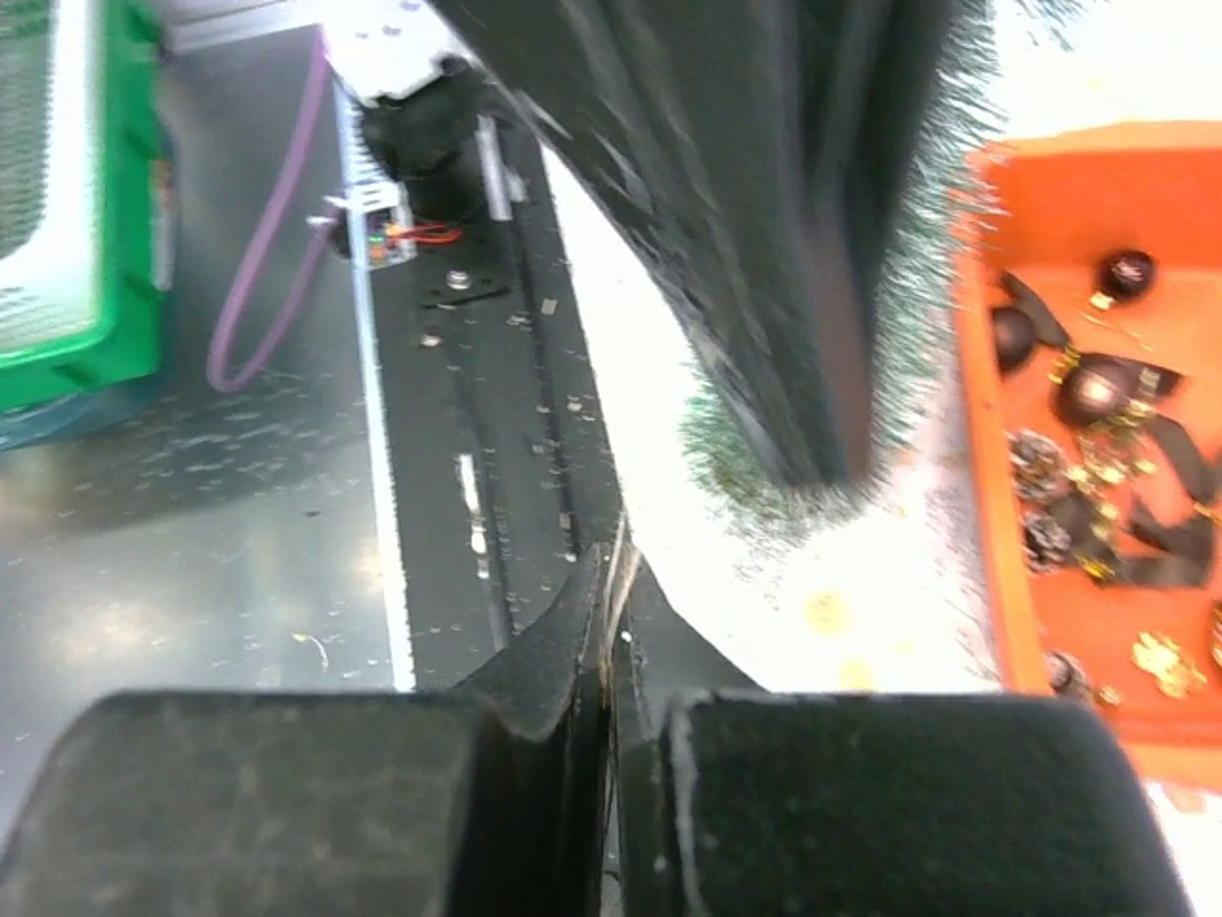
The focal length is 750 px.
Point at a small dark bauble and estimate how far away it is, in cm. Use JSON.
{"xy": [1012, 325], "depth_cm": 49.0}
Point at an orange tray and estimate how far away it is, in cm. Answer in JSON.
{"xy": [1083, 195], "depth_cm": 49.3}
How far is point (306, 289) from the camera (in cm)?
60.2
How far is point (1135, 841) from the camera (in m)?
0.030
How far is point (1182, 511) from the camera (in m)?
0.477
